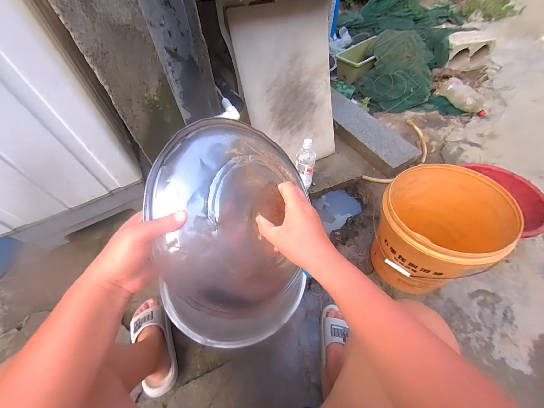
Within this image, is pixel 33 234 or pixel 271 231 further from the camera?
pixel 33 234

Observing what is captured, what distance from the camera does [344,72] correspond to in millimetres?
1668

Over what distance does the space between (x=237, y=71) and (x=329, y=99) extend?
1.323 feet

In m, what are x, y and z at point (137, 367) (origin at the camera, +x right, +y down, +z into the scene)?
(-0.371, 0.449, 0.627)

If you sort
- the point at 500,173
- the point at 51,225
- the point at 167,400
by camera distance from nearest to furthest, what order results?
the point at 167,400, the point at 51,225, the point at 500,173

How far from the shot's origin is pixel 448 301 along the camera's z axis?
0.839 metres

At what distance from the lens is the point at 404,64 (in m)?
1.525

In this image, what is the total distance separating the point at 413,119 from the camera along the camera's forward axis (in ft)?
4.840

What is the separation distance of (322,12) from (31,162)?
1049 millimetres

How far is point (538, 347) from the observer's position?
2.384 ft

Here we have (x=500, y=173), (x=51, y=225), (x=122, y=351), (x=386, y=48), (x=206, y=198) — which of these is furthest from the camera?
(x=386, y=48)

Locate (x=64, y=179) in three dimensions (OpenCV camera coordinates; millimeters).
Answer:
(-693, -83, 762)

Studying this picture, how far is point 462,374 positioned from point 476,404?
26mm

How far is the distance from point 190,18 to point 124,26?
0.137 m

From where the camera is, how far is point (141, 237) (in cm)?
26.2

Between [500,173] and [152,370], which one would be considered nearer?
[152,370]

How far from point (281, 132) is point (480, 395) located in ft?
2.815

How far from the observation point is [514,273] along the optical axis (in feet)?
2.876

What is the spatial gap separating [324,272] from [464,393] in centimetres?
18.5

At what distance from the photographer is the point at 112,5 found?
1.480 feet

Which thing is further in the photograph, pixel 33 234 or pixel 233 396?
pixel 33 234

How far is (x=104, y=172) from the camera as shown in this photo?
795 millimetres

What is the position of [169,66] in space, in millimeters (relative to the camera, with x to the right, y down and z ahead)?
(-228, -306, 507)
